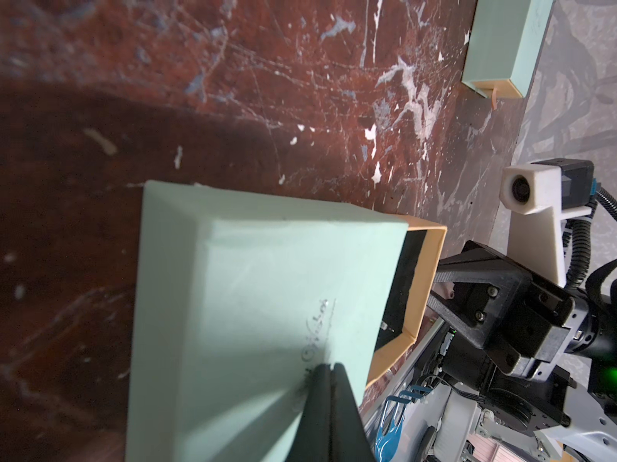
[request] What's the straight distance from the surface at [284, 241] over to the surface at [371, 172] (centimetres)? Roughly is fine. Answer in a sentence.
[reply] The surface at [284, 241] and the surface at [371, 172] sit about 10 cm from each other.
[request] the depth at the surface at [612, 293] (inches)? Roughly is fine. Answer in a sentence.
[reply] The distance from the camera to the surface at [612, 293] is 7 in.
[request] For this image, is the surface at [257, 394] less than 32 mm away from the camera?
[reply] No.
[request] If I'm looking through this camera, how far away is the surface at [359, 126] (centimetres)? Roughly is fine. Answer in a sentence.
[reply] The surface at [359, 126] lies at roughly 13 cm from the camera.
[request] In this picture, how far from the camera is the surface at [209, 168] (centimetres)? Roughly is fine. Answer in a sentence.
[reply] Relative to the camera, the surface at [209, 168] sits at a depth of 8 cm.
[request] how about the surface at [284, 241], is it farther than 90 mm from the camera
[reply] No.
